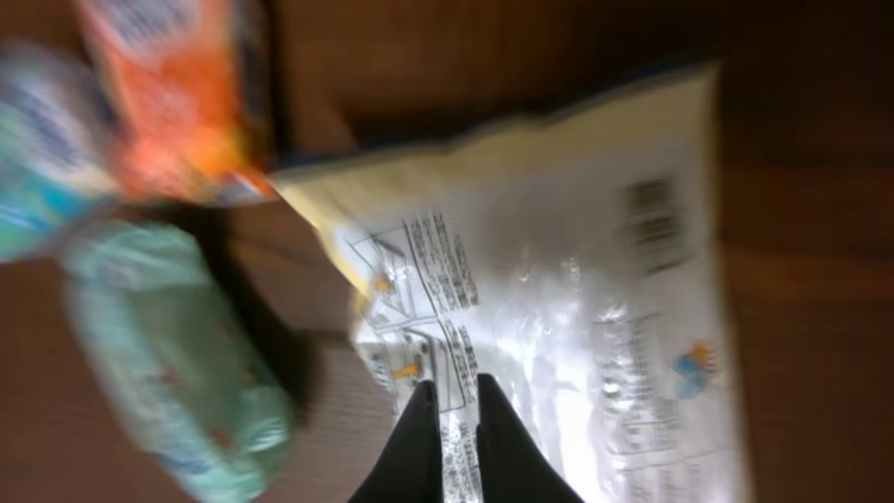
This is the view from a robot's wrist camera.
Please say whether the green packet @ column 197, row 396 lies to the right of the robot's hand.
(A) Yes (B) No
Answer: (B) No
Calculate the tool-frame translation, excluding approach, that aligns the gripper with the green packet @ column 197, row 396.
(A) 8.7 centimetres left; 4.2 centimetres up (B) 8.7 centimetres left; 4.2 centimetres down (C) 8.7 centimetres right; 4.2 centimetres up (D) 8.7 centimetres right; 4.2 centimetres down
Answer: (B) 8.7 centimetres left; 4.2 centimetres down
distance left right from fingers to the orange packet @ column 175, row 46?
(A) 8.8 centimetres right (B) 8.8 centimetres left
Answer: (B) 8.8 centimetres left
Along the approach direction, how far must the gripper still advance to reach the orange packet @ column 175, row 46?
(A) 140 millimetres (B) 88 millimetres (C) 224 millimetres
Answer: (B) 88 millimetres
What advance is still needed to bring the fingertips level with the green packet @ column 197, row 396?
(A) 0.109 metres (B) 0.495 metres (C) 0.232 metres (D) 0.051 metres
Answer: (D) 0.051 metres
